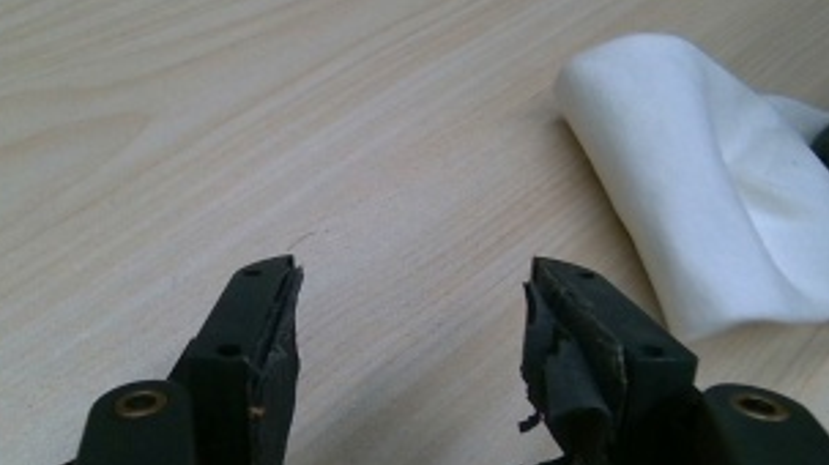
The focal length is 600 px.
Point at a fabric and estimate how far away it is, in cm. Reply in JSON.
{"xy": [761, 253], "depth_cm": 13.5}
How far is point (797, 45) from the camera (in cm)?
21.5
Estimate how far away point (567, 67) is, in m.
0.166
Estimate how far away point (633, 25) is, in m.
0.211
